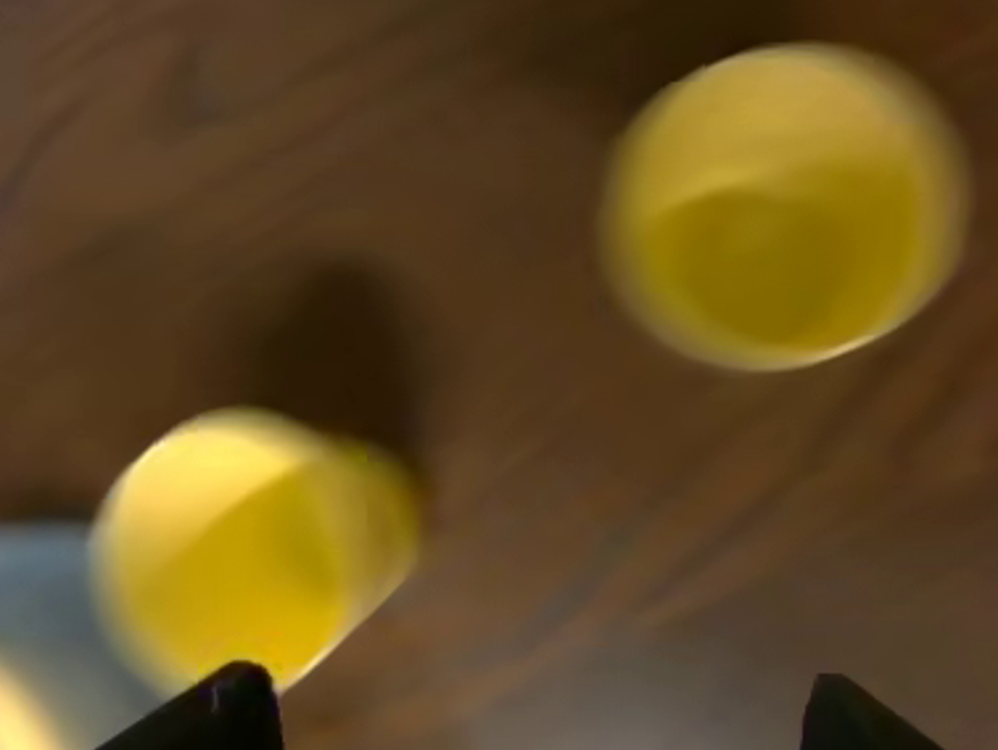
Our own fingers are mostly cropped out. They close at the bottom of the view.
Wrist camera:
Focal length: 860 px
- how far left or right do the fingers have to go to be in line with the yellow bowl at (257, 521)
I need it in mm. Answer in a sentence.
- The TCP must translate sideways to align with the yellow bowl at (257, 521), by 91 mm left.
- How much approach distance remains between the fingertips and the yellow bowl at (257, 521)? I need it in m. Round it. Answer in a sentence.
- The forward distance from the fingertips along the approach axis to the yellow bowl at (257, 521) is 0.17 m.
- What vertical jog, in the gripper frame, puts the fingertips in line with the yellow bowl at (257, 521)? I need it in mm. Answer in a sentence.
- The up/down move of the end effector in its own frame that lines it up with the yellow bowl at (257, 521) is 75 mm down.
